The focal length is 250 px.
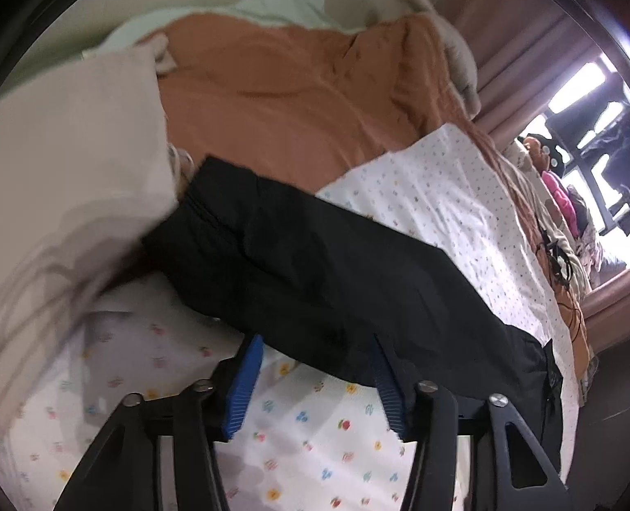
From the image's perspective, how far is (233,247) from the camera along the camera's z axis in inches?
5.27

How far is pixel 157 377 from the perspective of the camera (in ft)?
0.307

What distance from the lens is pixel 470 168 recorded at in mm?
464

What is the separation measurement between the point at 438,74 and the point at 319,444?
69.8 cm

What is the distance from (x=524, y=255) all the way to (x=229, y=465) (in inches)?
26.92

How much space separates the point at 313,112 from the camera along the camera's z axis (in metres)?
0.294

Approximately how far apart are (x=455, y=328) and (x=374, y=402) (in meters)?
0.116

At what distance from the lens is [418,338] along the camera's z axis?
0.581 feet

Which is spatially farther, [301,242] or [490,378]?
[490,378]

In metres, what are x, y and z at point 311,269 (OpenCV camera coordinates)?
(-0.002, 0.008, 0.153)

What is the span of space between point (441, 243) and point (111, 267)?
349mm

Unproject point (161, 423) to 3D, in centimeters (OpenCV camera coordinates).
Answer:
(-4.9, 5.2, 5.6)

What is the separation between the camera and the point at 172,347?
0.104 metres

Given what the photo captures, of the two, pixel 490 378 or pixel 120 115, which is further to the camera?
pixel 490 378

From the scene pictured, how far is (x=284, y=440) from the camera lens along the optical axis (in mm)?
102

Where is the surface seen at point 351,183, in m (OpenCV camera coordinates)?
(0.039, -0.079, 0.268)

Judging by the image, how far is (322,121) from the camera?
295mm

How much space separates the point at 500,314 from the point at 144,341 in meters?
0.459

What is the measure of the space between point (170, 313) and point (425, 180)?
1.346ft

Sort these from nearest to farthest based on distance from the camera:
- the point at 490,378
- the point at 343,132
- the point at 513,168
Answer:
1. the point at 490,378
2. the point at 343,132
3. the point at 513,168

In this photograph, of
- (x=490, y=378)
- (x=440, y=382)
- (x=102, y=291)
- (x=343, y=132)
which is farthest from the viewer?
(x=343, y=132)

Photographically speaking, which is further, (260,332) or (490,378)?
(490,378)

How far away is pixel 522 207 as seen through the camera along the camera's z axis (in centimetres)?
52.9
